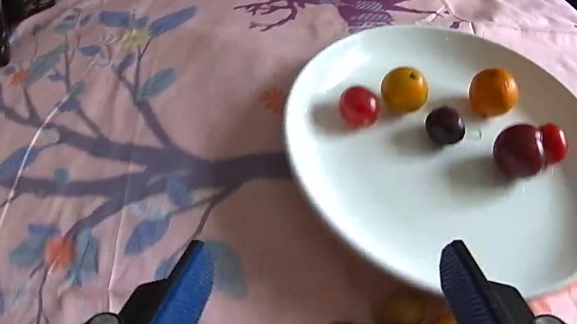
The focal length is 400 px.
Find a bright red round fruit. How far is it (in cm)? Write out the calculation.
Position in the image: (359, 105)
Edge pixels: (358, 86), (358, 127)
Size in pixels = 127 - 86 = 41 px
True size ≈ 2.9 cm
Depth = focal length * true size / size in pixels = 400 * 2.9 / 41 = 28.3 cm
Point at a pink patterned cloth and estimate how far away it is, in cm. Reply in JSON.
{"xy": [47, 184], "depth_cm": 24.4}
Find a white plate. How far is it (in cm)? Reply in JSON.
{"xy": [398, 196], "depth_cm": 25.6}
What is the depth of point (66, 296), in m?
0.192
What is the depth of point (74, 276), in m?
0.201
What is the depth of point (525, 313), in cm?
7.8
